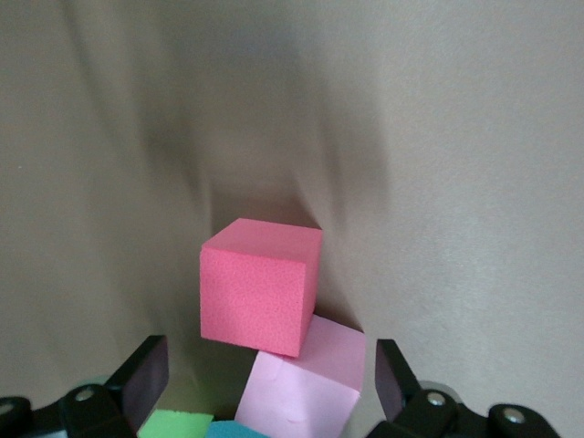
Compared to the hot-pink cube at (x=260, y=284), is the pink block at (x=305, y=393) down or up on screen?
Down
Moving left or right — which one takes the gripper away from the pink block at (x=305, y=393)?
Left
